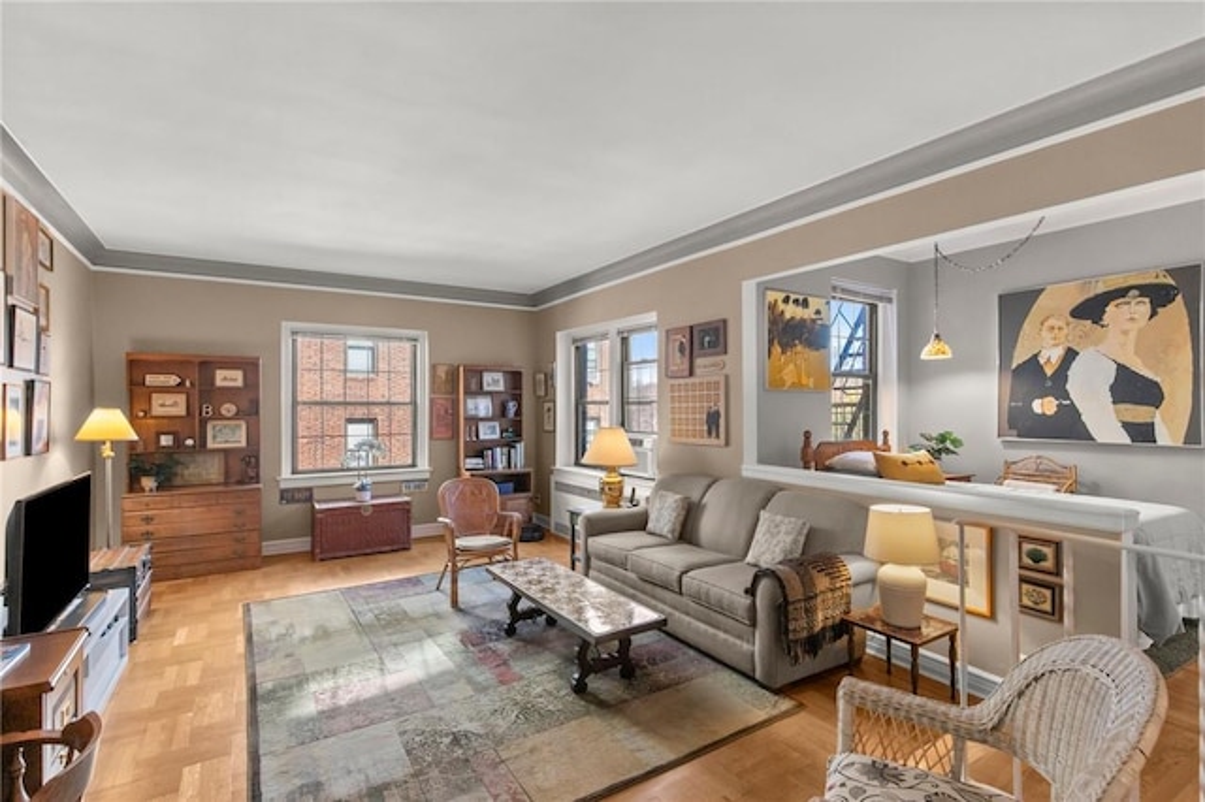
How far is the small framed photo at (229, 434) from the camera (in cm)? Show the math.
Edges: (205, 434), (247, 434)
Actual span ~ 38.2 cm
Apparent span = 247 - 205 = 42 px
Focal length ~ 590 px
Depth = focal length * actual span / apparent span = 590 * 38.2 / 42 = 536.6 cm
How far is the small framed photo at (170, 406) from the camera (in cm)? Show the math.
Edges: (149, 404), (187, 404)
Actual span ~ 33.3 cm
Apparent span = 187 - 149 = 38 px
Depth = focal length * actual span / apparent span = 590 * 33.3 / 38 = 517.0 cm
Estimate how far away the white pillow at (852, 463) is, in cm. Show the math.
Edges: (825, 464), (876, 464)
Actual span ~ 33.6 cm
Apparent span = 876 - 825 = 51 px
Depth = focal length * actual span / apparent span = 590 * 33.6 / 51 = 388.7 cm
